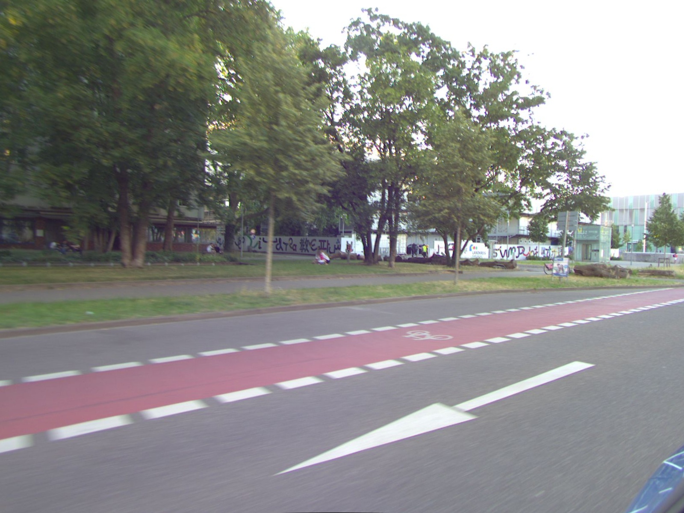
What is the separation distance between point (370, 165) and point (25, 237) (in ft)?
131

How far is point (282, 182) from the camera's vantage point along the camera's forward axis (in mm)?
13867

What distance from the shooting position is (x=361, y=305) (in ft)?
38.5

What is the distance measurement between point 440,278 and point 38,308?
15470 millimetres

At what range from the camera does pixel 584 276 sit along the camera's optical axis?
23.2 metres

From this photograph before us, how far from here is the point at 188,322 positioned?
8.81 m

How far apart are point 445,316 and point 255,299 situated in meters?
4.86

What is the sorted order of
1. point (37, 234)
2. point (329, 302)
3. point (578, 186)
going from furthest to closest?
point (37, 234)
point (578, 186)
point (329, 302)

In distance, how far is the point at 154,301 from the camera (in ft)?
34.6

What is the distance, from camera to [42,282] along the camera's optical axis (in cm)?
1254

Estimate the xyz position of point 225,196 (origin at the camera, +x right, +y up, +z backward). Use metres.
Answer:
(-4.21, 2.07, -15.30)

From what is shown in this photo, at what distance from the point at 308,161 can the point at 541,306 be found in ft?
25.1

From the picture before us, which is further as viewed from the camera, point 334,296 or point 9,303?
point 334,296

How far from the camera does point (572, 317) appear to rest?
393 inches

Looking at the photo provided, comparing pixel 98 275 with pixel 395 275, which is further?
pixel 395 275

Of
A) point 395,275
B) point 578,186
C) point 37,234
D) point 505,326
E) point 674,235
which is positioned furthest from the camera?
point 37,234

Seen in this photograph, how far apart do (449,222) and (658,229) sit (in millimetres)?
26856

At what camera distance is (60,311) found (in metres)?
8.68

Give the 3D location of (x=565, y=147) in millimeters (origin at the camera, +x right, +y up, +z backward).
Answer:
(12526, 5890, -23872)

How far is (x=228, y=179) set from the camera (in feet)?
49.1

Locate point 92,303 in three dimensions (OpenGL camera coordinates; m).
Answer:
(-5.90, -1.06, -9.98)

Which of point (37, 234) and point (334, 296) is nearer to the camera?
point (334, 296)

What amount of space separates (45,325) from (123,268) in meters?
9.09
